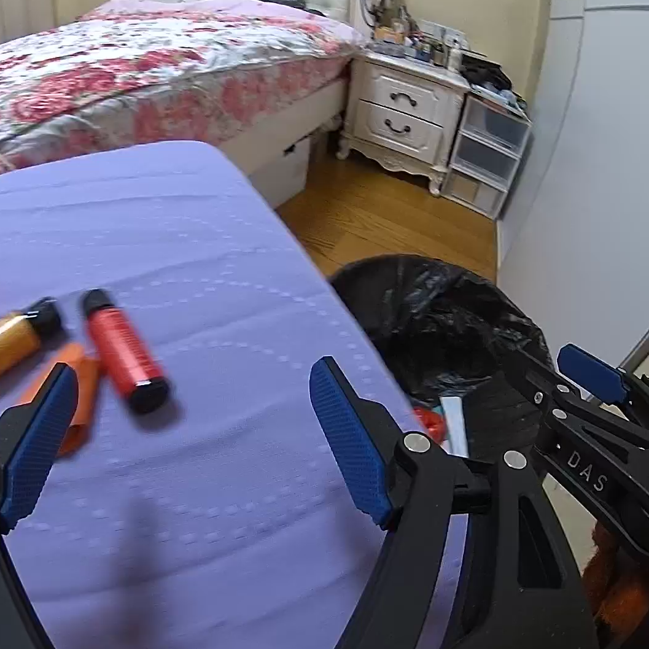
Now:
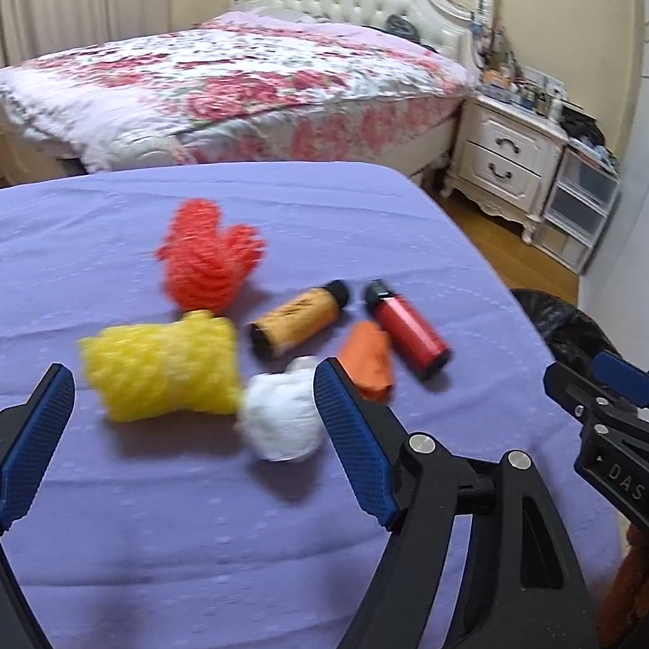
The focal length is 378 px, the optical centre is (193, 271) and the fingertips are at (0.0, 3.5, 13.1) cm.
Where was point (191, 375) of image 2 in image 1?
out of view
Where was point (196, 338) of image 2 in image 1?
out of view
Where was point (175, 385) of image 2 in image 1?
out of view
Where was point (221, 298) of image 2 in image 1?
out of view
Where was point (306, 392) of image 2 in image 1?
out of view
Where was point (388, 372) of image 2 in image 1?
[81, 407]
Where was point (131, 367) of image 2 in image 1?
out of view
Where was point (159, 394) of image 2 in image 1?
out of view
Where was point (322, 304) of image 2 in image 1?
[13, 331]
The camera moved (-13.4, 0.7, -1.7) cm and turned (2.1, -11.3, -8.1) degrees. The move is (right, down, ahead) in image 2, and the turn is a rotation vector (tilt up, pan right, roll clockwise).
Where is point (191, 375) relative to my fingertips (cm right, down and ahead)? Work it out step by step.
Same point in image 1: out of view, so can't triangulate
Depth ≈ 15.6 cm
Right of the camera = (x - centre x) · depth / focal length = (191 - 193) · 15.6 / 378 = -0.1 cm
Down from the camera = (y - centre y) · depth / focal length = (375 - 271) · 15.6 / 378 = 4.3 cm
From the fingertips = (right, down, depth) - fingertips = (-0.1, 4.3, 15.6) - (0.0, 3.5, 13.1) = (-0.1, 0.8, 2.5) cm
Between the fingers? no
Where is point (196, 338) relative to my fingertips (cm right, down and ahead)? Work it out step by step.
Same point in image 1: out of view, so can't triangulate
Depth ≈ 16.2 cm
Right of the camera = (x - centre x) · depth / focal length = (196 - 193) · 16.2 / 378 = 0.1 cm
Down from the camera = (y - centre y) · depth / focal length = (338 - 271) · 16.2 / 378 = 2.9 cm
From the fingertips = (right, down, depth) - fingertips = (0.1, 2.9, 16.2) - (0.0, 3.5, 13.1) = (0.1, -0.6, 3.1) cm
Between the fingers? no
